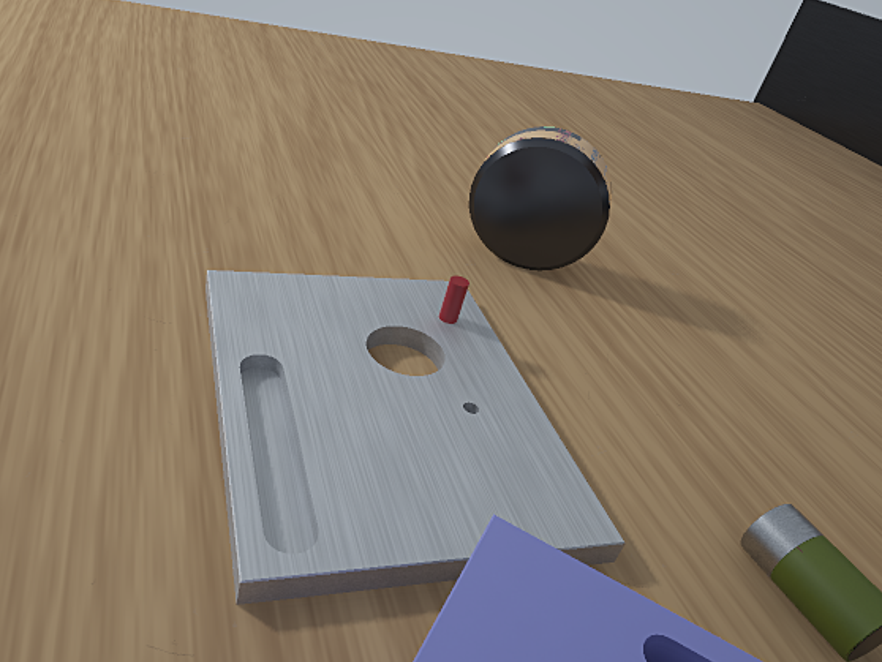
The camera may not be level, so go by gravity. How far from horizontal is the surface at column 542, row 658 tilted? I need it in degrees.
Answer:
0
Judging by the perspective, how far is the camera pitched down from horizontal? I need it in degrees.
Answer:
33
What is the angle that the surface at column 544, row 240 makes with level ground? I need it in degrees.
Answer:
90
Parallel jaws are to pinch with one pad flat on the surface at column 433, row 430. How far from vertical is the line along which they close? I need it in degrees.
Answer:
0
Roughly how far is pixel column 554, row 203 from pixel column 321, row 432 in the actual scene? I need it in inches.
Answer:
9
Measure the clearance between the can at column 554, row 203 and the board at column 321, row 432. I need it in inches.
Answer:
2
